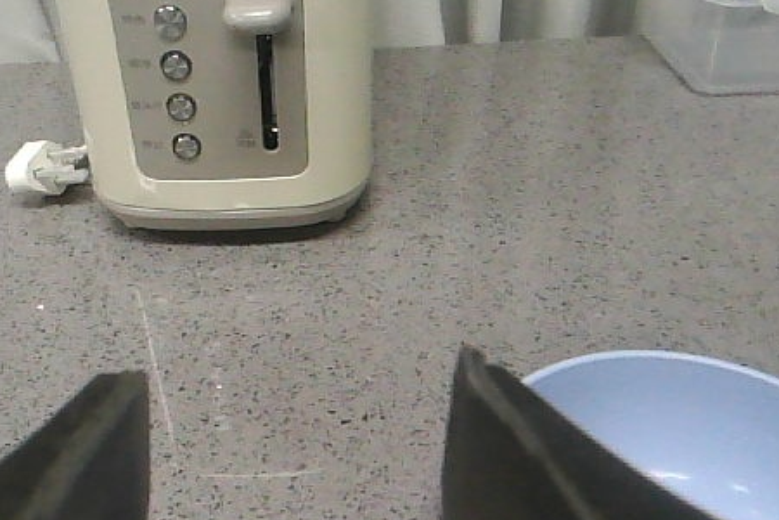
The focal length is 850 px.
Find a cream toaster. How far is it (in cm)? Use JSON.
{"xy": [203, 37], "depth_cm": 36.8}
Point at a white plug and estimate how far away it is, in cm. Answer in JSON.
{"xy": [44, 165], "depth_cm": 46.7}
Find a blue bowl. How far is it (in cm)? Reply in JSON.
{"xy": [708, 435], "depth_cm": 28.5}
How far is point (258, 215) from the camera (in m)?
0.423
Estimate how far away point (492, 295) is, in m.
0.400
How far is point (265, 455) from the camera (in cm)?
32.9
